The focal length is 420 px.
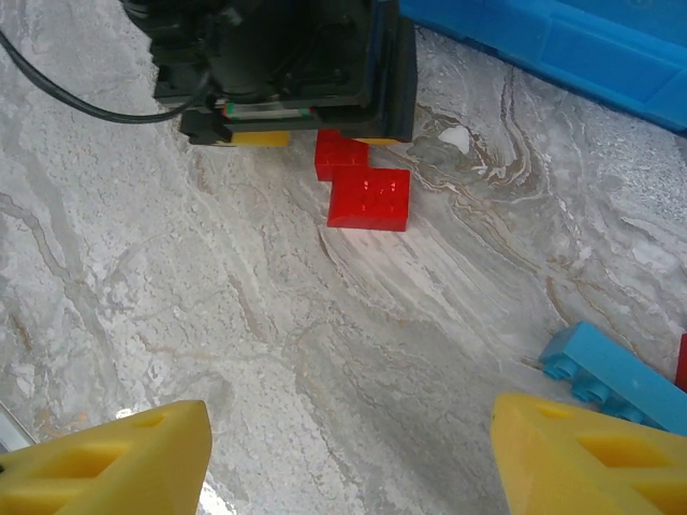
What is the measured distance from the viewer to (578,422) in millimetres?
74

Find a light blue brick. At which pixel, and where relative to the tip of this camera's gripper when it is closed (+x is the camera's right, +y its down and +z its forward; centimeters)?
(612, 376), offset (11.8, 1.7, 9.2)

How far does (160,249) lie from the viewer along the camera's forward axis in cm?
25.7

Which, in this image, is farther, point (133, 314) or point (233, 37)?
point (133, 314)

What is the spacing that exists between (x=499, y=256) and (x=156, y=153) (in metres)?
0.232

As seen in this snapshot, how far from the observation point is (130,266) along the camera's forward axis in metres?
0.255

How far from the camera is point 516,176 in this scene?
258 mm

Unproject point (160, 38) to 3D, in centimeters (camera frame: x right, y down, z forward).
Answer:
(-6.1, -7.3, 13.8)

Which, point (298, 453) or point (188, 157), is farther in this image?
point (188, 157)

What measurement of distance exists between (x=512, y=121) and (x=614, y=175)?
0.070 meters

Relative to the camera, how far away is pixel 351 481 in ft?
0.674

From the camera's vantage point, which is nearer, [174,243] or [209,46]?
[209,46]

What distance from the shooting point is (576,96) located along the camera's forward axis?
0.276 m

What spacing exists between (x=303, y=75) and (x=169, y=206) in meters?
0.149

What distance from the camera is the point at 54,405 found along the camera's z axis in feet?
0.749

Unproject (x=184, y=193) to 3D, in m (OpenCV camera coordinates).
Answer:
(-0.104, -0.042, 0.270)

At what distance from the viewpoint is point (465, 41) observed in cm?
29.0

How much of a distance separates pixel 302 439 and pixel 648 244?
222mm
